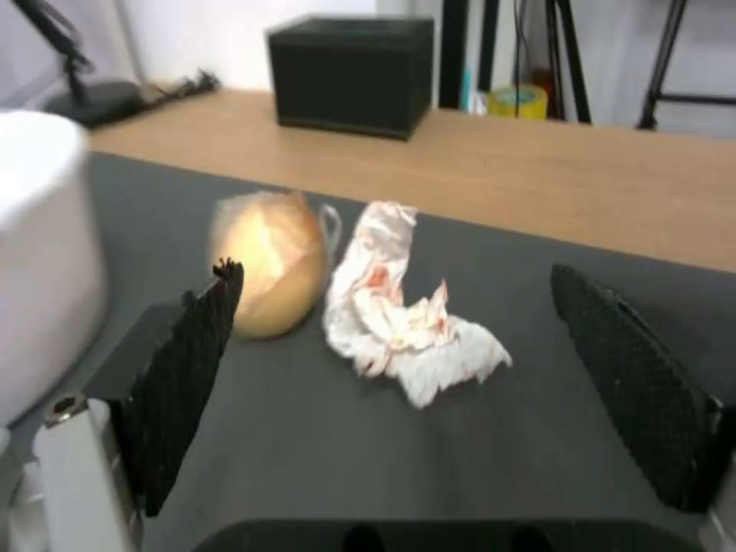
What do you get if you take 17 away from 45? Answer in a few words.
Twenty-eight
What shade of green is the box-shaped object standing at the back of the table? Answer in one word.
Black
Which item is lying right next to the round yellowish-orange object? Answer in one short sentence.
A crumpled white tissue with reddish stains is lying next to it.
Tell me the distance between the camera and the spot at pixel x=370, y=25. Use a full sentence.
From where the picture was taken, the spot at pixel x=370, y=25 is about 48.4 centimeters away.
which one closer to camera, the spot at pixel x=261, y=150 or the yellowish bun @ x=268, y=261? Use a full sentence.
Of the two, the spot at pixel x=261, y=150 and the yellowish bun @ x=268, y=261, the one nearest the camera is the yellowish bun @ x=268, y=261.
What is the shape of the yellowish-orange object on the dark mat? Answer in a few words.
Rounded, roughly like a ball
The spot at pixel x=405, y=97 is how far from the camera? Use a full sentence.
Relative to the camera, the spot at pixel x=405, y=97 sits at a depth of 44.5 centimeters.
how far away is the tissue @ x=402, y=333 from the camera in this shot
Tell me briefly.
The camera is separated from the tissue @ x=402, y=333 by 21.2 centimeters.
